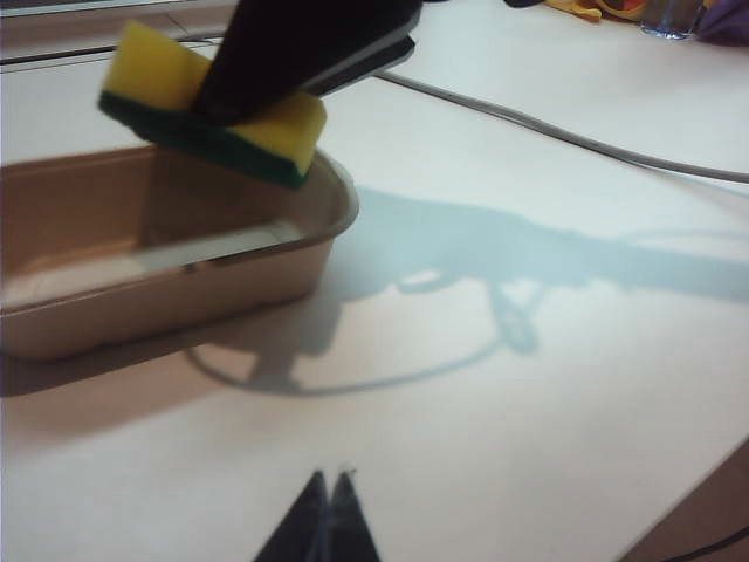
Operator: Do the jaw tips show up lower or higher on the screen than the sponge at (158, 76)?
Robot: Lower.
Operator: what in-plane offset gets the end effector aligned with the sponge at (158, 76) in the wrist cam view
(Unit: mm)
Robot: 64 mm left, 54 mm up.
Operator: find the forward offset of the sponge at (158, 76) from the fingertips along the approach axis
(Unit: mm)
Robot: Around 115 mm.
